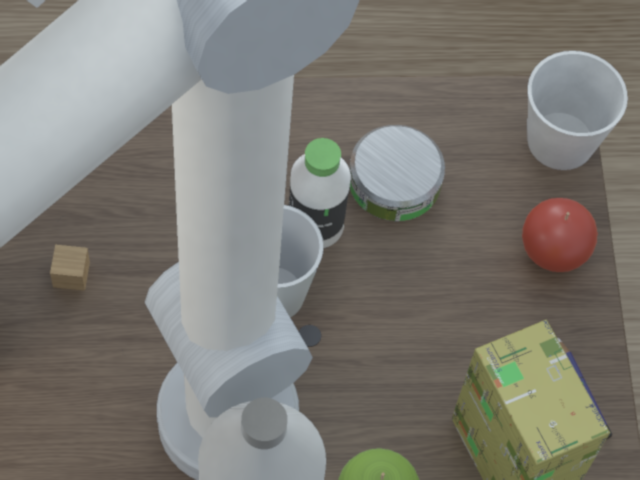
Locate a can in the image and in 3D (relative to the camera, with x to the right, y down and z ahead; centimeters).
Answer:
(396,172), at (6.8, -6.0, 147.3)

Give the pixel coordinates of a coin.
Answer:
[310,335]

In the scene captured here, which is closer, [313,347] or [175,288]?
[175,288]

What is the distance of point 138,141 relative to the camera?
151.5 cm

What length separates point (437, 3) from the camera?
2647mm

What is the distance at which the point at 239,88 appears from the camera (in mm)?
833

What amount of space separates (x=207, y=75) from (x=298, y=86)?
29.44 inches

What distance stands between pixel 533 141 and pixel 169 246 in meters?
0.344

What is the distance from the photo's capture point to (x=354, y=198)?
149.3cm

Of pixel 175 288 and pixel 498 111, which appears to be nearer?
pixel 175 288

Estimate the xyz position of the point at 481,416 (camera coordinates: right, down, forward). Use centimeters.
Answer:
(12.9, 14.1, 132.1)

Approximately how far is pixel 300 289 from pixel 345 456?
14.6cm

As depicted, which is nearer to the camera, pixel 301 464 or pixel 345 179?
pixel 301 464

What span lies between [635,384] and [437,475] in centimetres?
104.1

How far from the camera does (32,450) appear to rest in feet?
4.512

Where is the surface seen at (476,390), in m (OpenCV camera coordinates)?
(0.124, 0.119, 1.308)

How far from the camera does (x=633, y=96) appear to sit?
8.482 feet

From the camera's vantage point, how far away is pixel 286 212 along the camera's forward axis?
138.9 centimetres

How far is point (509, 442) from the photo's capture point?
1276mm
